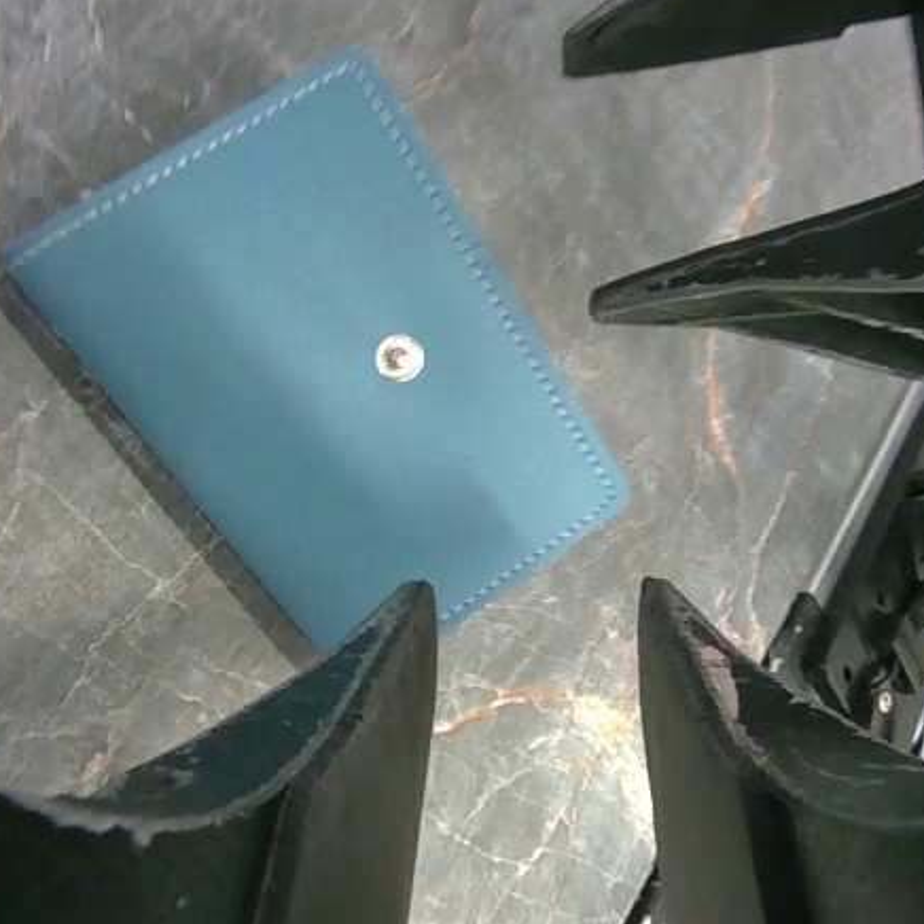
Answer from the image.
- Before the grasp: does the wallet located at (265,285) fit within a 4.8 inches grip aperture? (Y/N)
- Y.
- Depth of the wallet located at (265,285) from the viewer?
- About 17.0 centimetres.
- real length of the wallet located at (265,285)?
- About 10.4 centimetres.
